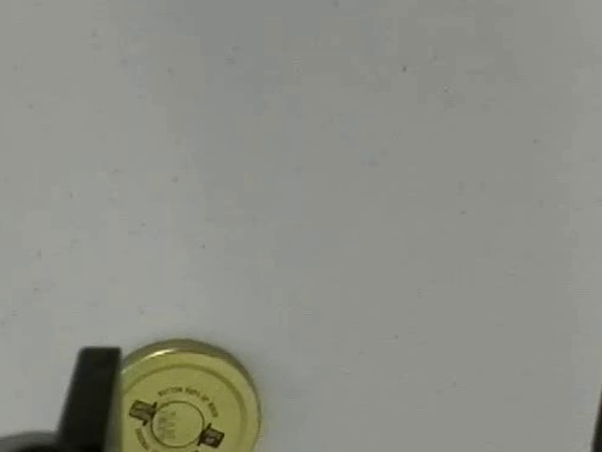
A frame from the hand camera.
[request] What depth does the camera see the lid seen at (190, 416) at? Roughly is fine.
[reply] 35 centimeters
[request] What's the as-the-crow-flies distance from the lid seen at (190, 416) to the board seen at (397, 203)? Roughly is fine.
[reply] 12 centimeters
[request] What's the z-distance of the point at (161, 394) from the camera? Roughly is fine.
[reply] 35 centimeters
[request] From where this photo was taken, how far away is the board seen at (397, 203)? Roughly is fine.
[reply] 34 centimeters
